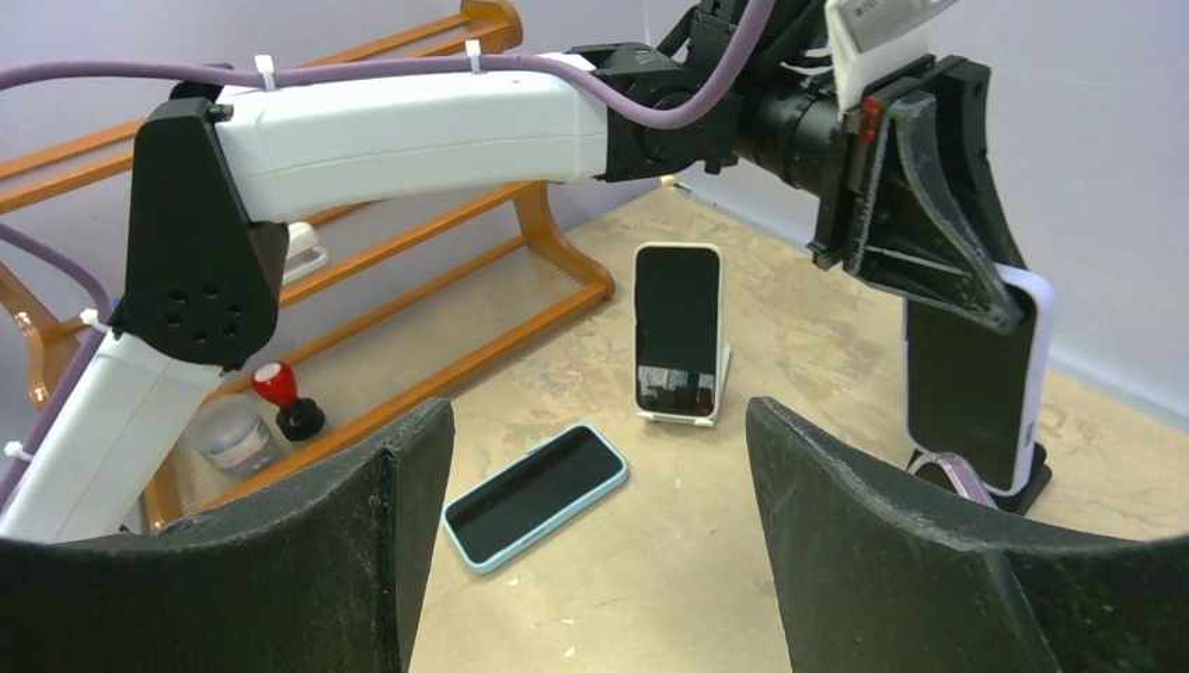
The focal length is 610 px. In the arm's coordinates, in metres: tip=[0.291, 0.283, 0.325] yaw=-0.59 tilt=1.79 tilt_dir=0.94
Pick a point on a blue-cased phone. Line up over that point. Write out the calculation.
Blue-cased phone: at (571, 468)
Where the gripper would land: below the image
Error right in the image ≈ -0.077 m
Error up in the image ≈ 0.236 m
Image right, in the arm's axes = (cos(yaw), sin(yaw)) = (cos(-0.59), sin(-0.59)) = (0.831, -0.556)
Image up, in the arm's axes = (-sin(yaw), cos(yaw)) = (0.556, 0.831)
Move = error right × image right + error up × image up = -0.077 × (0.831, -0.556) + 0.236 × (0.556, 0.831) = (0.067, 0.239) m
Target = tip + move = (0.291, 0.283) + (0.067, 0.239) = (0.358, 0.522) m
Distance to move = √(0.067² + 0.239²) = 0.248 m
Lined up before moving (within 0.02 m)? 0.248 ≥ 0.02, so no
